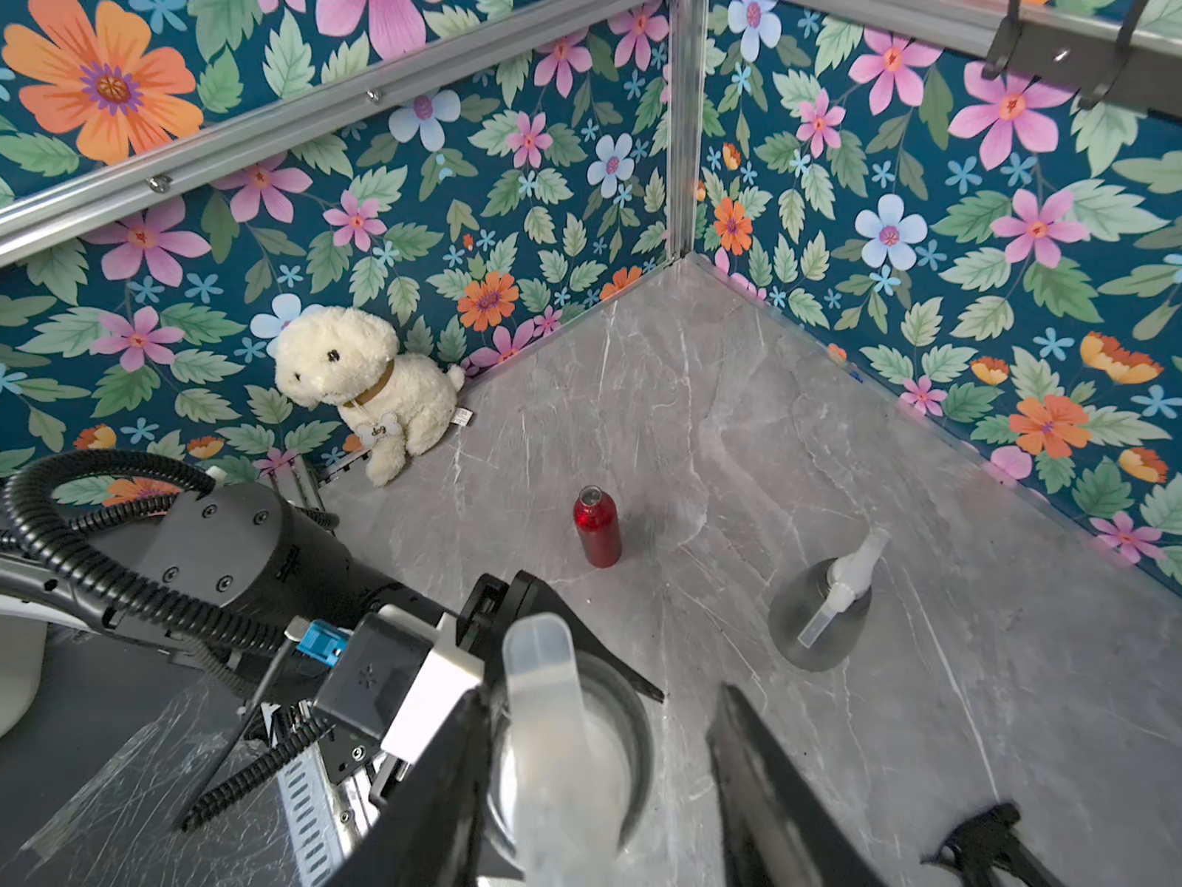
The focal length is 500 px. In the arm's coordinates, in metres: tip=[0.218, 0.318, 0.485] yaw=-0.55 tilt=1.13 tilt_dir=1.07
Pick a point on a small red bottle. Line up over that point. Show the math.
Small red bottle: pixel (593, 512)
Where the gripper would land: (640, 821)
Gap right in the picture: about -0.031 m
Gap up in the picture: about 0.240 m
Picture right, in the arm's axes = (cos(yaw), sin(yaw)) = (cos(-0.55), sin(-0.55)) = (0.853, -0.523)
Picture up, in the arm's axes = (-sin(yaw), cos(yaw)) = (0.523, 0.853)
Move = gap right * picture right + gap up * picture up = -0.031 * (0.853, -0.523) + 0.240 * (0.523, 0.853) = (0.099, 0.221) m
New position = tip + move = (0.218, 0.318) + (0.099, 0.221) = (0.317, 0.539) m
Distance to move = sqrt(0.099^2 + 0.221^2) = 0.242 m
Lined up already (within 0.02 m)? 0.242 >= 0.02, so no
